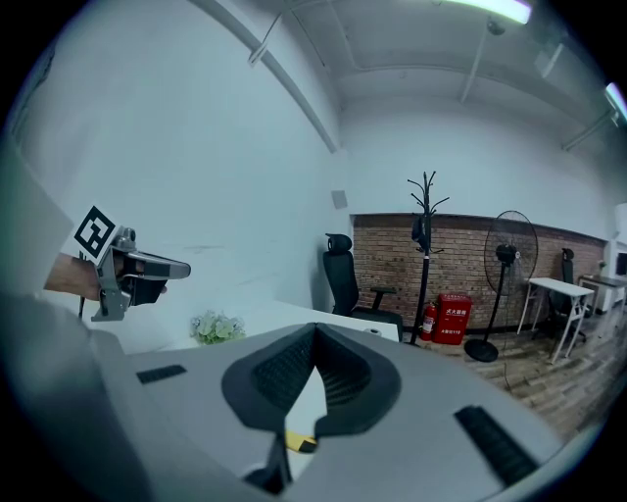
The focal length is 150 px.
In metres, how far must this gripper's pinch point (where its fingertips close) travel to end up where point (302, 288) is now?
1.00

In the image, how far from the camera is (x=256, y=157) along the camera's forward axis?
24.52 inches

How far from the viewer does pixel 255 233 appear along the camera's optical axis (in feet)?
2.17

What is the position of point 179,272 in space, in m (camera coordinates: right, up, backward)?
(-0.225, -0.036, -0.194)

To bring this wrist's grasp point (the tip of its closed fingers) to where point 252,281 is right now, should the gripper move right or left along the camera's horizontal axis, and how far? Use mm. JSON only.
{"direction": "left", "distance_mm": 284}

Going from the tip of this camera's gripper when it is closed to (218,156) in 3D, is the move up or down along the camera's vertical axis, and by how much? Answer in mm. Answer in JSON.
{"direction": "up", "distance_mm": 412}

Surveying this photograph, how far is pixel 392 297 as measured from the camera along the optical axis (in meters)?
1.72

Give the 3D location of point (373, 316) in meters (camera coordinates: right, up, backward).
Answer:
(0.536, -0.604, -1.242)

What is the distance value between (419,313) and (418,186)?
1371 millimetres

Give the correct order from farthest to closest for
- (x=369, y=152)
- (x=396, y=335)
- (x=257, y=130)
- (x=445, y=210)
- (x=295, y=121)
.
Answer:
(x=369, y=152) → (x=445, y=210) → (x=295, y=121) → (x=257, y=130) → (x=396, y=335)

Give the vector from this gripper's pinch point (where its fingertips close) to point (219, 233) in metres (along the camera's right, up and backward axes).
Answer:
(-0.349, 0.115, -0.390)

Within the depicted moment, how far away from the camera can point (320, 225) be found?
138.9 centimetres

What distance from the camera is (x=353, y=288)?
4.467 ft

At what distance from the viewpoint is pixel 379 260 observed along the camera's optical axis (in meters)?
1.77

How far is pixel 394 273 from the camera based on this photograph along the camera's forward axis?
1.70m

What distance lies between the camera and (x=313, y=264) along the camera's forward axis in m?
1.27

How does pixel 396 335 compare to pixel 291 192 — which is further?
pixel 291 192

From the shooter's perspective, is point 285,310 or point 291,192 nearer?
point 285,310

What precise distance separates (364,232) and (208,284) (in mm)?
1756

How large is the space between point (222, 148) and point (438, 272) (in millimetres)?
2217

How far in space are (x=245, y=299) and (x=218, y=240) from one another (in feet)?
0.93

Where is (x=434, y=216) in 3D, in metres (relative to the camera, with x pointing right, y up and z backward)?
(1.429, 0.410, -1.474)

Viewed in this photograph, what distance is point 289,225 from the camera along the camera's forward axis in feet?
3.01

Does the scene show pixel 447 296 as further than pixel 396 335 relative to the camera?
Yes

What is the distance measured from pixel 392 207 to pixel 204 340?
1.90m

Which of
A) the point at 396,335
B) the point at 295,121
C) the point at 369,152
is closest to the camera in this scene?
the point at 396,335

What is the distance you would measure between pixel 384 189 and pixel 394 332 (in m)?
1.60
